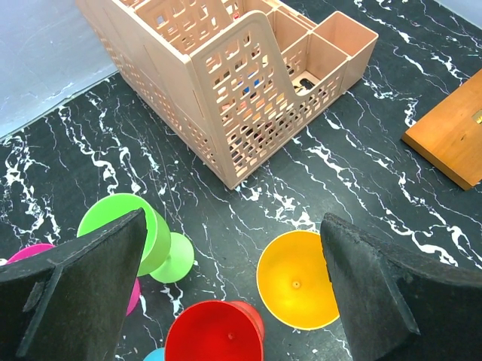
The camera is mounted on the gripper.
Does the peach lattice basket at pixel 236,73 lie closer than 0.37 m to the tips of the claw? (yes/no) Yes.
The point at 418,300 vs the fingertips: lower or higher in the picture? Lower.
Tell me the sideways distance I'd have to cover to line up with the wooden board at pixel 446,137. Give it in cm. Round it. right: 32
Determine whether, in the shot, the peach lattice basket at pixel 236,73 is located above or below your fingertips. Above.
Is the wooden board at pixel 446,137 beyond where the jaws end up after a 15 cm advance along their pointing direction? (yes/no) Yes.
